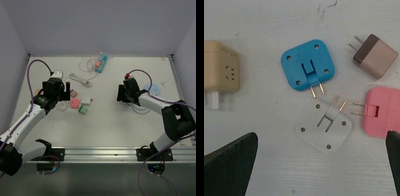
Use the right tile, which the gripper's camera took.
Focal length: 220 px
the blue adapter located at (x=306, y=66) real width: 7 centimetres.
